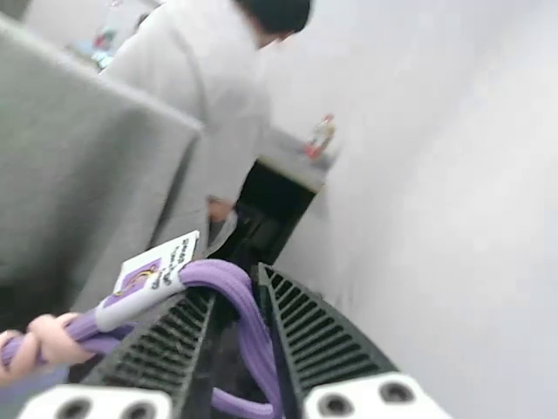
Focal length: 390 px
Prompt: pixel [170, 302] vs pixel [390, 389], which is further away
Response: pixel [170, 302]

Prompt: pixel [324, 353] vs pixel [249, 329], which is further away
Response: pixel [249, 329]

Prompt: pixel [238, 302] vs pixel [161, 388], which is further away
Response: pixel [238, 302]

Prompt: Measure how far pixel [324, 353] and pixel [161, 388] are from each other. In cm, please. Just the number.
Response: 3.6

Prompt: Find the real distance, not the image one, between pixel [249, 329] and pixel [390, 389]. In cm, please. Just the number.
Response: 5.0

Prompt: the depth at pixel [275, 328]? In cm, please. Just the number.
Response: 10.4

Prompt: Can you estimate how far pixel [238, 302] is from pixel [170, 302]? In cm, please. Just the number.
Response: 1.9

